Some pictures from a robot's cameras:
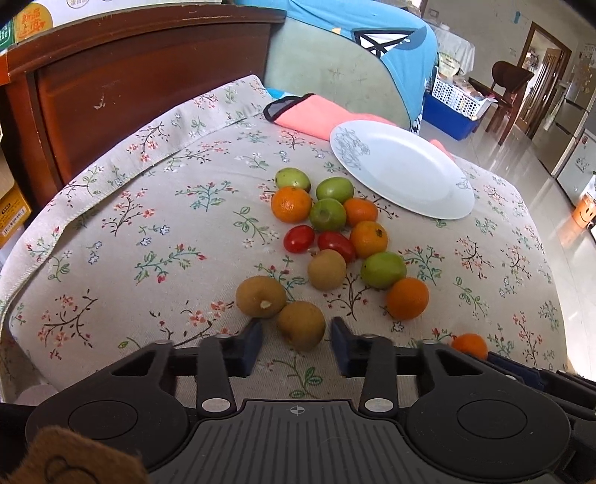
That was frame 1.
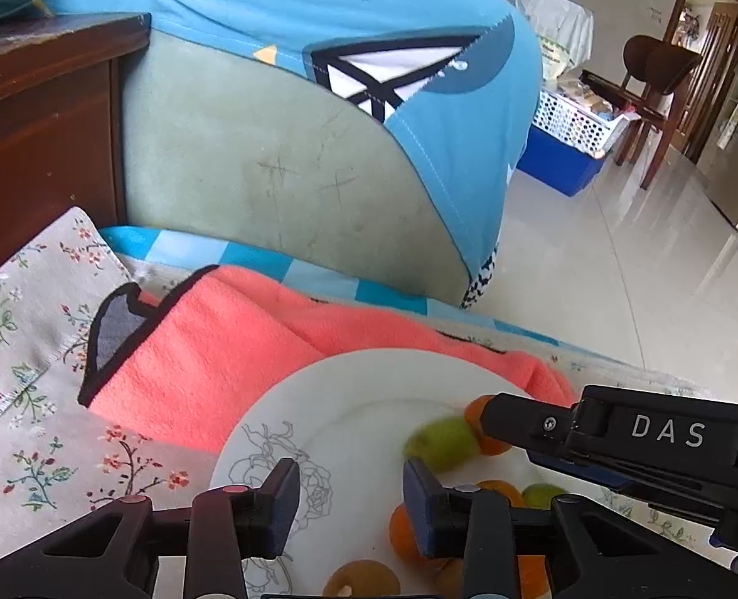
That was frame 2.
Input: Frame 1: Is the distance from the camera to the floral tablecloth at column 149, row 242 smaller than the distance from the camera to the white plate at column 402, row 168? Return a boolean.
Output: True
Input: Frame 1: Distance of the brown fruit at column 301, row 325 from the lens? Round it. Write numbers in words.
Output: Sixteen centimetres.
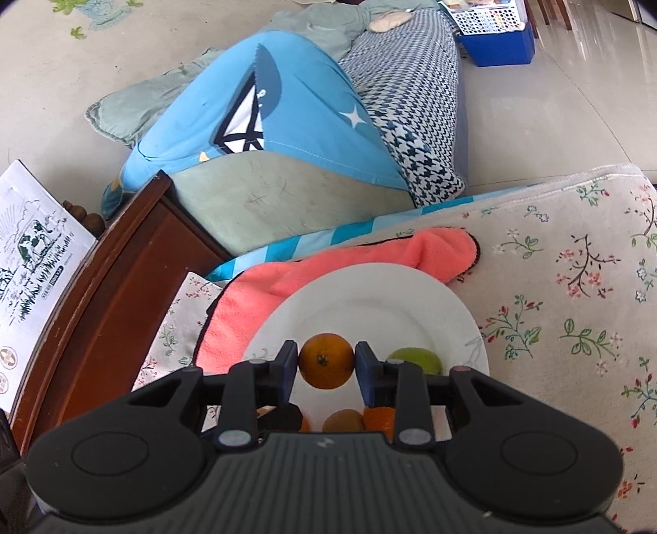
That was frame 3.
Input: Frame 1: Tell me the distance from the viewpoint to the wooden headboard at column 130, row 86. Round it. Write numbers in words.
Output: Twenty-two centimetres.
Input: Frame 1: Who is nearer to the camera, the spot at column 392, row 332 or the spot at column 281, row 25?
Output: The spot at column 392, row 332.
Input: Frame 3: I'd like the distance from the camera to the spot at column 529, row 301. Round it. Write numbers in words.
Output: Seventeen centimetres.
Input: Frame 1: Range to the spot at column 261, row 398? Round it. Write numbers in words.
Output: Fourteen centimetres.
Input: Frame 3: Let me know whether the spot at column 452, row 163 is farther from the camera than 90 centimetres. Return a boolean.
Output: False
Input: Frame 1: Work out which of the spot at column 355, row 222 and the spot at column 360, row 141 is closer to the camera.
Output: The spot at column 355, row 222.
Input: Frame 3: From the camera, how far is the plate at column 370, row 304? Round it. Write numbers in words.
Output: Twenty-three centimetres.
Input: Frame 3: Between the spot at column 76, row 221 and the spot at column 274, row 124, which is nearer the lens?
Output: The spot at column 274, row 124.
